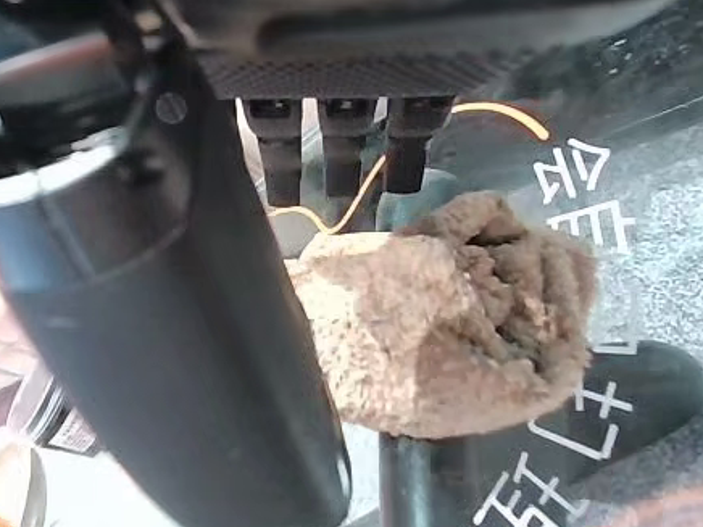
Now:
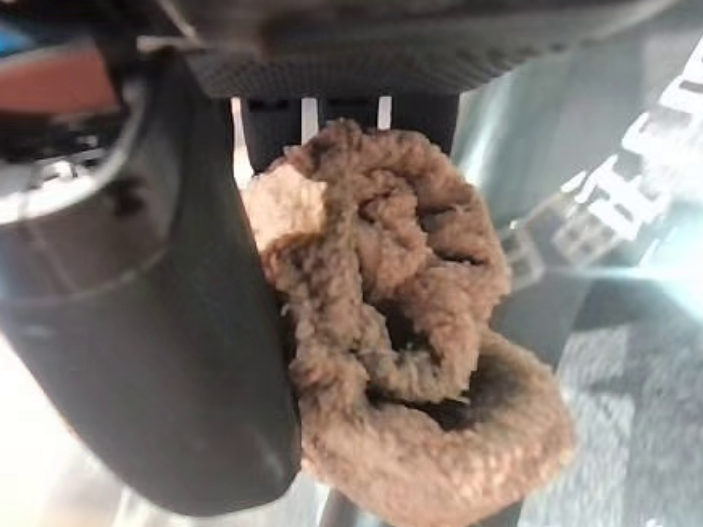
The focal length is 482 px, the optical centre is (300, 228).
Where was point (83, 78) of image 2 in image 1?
moved
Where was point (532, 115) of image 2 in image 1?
hidden
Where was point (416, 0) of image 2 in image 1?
on the gripper
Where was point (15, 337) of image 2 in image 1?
on the gripper
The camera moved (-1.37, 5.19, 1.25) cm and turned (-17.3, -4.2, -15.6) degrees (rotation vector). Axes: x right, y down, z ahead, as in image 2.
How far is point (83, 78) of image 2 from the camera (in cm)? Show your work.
Same point in image 1: it moved, so can't triangulate
Depth ~ 5.1 cm
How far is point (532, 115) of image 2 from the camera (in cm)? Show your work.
Same point in image 1: hidden, so can't triangulate
Depth ~ 16.9 cm
